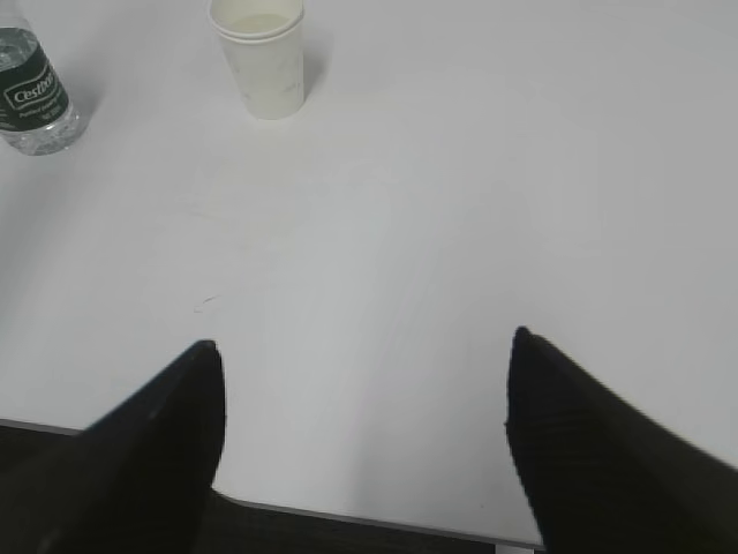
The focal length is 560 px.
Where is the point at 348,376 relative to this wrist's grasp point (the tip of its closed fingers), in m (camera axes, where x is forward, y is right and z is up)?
(0.231, -0.013, -0.050)

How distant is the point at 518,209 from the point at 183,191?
258mm

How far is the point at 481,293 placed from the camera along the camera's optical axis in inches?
15.19

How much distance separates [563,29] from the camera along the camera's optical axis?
55.6 centimetres

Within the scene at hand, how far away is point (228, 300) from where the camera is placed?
0.385 m

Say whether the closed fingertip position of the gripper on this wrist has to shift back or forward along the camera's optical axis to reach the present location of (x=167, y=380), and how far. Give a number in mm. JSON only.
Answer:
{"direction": "back", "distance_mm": 23}

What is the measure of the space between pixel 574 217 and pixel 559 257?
0.041m

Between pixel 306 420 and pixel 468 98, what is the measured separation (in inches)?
12.33

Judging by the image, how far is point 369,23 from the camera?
56.4cm

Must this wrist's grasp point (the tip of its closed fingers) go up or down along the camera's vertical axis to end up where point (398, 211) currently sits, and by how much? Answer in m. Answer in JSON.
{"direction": "up", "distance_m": 0.059}

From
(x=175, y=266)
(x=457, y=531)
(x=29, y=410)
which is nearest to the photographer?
(x=457, y=531)

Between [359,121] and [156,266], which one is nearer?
[156,266]

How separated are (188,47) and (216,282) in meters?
0.274

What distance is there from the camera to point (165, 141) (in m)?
0.473

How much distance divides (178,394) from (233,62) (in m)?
0.390

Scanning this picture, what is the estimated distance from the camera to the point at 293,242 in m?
0.412

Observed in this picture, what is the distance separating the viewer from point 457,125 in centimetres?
48.1

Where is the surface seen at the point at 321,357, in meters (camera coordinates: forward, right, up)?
(0.360, -0.032, -0.064)

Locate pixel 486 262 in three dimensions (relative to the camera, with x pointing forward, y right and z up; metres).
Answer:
(0.401, 0.081, -0.005)

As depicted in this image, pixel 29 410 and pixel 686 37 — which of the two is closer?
pixel 29 410

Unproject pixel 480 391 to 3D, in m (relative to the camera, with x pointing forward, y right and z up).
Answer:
(0.346, 0.066, -0.083)

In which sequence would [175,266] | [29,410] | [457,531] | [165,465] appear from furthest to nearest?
[175,266], [29,410], [457,531], [165,465]

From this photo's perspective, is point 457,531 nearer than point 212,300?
Yes

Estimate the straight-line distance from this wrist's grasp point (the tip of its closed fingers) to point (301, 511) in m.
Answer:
0.222

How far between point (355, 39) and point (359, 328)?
31.3 cm

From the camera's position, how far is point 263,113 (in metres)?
0.481

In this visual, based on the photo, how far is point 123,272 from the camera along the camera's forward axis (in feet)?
1.306
